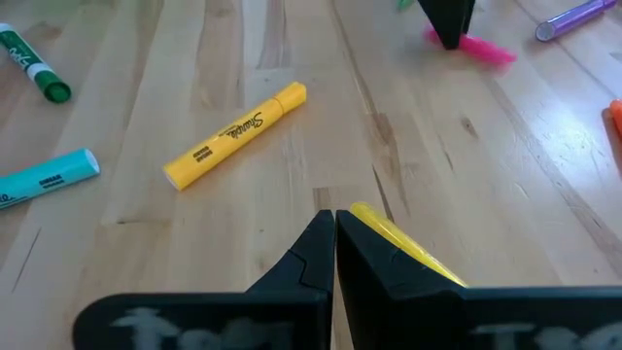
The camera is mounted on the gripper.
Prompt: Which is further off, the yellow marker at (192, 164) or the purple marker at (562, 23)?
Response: purple marker

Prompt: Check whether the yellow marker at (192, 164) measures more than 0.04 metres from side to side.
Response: no

